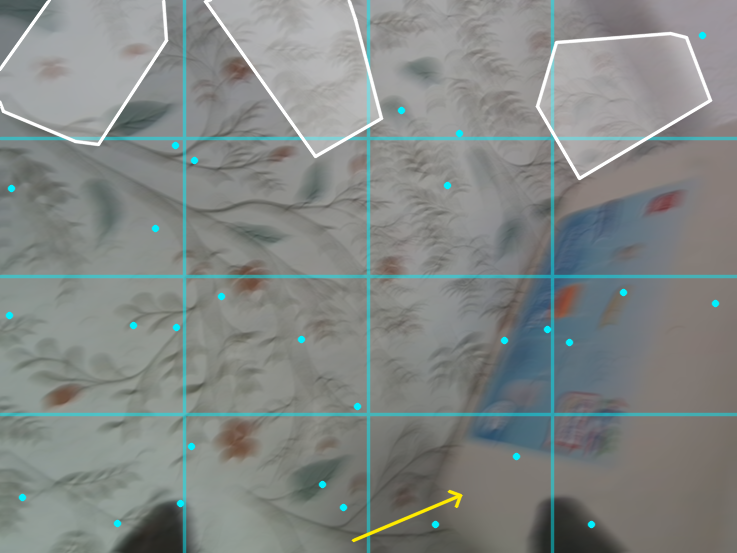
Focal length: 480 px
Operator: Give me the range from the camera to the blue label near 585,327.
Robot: 28.0 cm
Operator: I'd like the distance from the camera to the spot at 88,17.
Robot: 22.1 cm
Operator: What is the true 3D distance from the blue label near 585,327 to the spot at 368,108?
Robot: 18.2 cm
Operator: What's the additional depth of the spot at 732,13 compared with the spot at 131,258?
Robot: 20.9 cm
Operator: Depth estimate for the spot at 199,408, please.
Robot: 23.4 cm
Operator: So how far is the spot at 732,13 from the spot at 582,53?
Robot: 14.2 cm
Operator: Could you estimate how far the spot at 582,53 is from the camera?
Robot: 43.7 cm
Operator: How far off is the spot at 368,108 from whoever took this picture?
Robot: 30.2 cm
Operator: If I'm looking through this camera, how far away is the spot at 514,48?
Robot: 38.5 cm
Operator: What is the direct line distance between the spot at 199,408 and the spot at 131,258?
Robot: 7.4 cm
